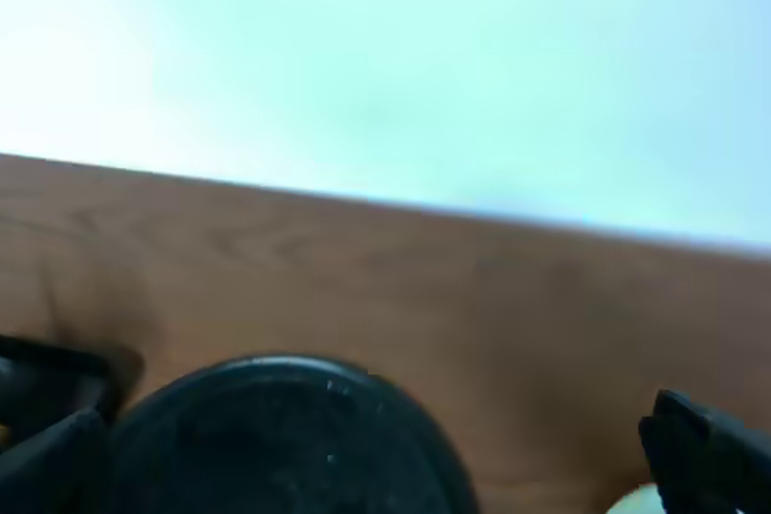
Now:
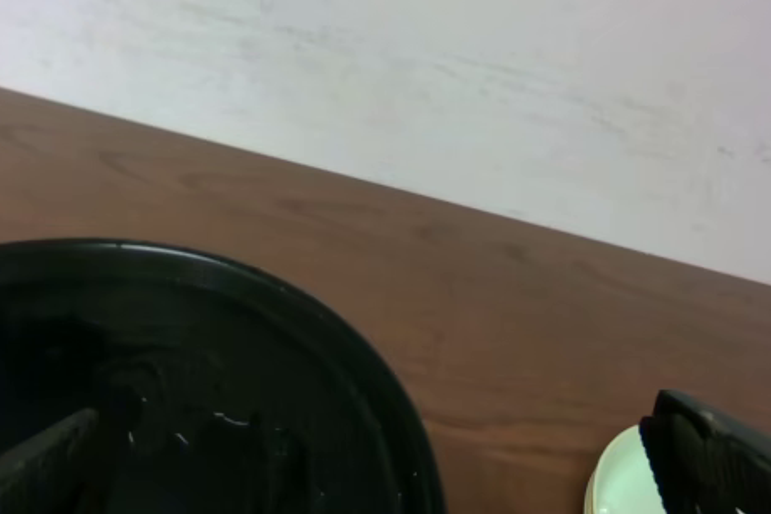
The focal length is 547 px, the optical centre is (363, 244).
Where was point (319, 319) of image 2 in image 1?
[398, 406]
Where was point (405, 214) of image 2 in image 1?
[466, 251]
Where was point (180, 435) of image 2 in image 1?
out of view
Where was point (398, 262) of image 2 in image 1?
[459, 318]
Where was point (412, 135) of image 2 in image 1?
[465, 177]
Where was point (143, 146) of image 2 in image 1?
[244, 218]
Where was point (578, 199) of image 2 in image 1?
[628, 210]
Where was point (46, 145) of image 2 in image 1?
[174, 237]
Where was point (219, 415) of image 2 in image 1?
[339, 498]
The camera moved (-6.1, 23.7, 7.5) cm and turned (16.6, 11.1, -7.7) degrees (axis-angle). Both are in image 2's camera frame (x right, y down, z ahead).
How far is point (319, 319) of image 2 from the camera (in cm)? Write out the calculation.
Same point in image 1: (398, 406)
Lens distortion: small
Corrected for the turn = (398, 406) rotated by (-16.6, -11.1, 7.7) degrees = (251, 600)
Parallax in y = 600 - 319 = 281 px
Pixels from centre = 600 - 244 = 356 px
Depth = (focal length · move down - pixels from centre · move ahead) / parallax = (547 · 23.7 - 356 · 7.5) / 281 = (12963.9 - 2670) / 281 = 10293.9 / 281 = 36.6 cm
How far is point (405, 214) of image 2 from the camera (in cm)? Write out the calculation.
Same point in image 1: (466, 251)
Lens distortion: small
Corrected for the turn = (466, 251) rotated by (-16.6, -11.1, 7.7) degrees = (348, 420)
Parallax in y = 420 - 214 = 206 px
Pixels from centre = 420 - 244 = 176 px
Depth = (focal length · move down - pixels from centre · move ahead) / parallax = (547 · 23.7 - 176 · 7.5) / 206 = (12963.9 - 1320) / 206 = 11643.9 / 206 = 56.5 cm
